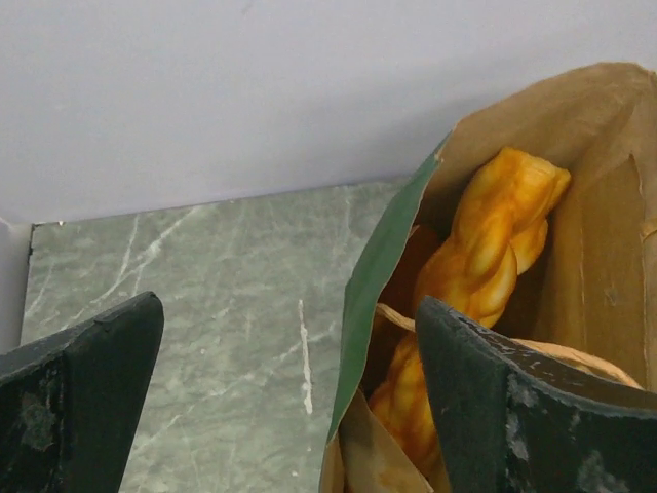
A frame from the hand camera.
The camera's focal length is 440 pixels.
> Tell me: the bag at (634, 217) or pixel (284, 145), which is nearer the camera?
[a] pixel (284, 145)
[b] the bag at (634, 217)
b
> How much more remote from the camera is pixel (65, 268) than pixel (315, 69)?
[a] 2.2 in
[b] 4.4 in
b
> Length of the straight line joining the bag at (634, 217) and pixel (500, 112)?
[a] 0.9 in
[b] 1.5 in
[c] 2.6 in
c
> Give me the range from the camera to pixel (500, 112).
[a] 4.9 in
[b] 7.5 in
b
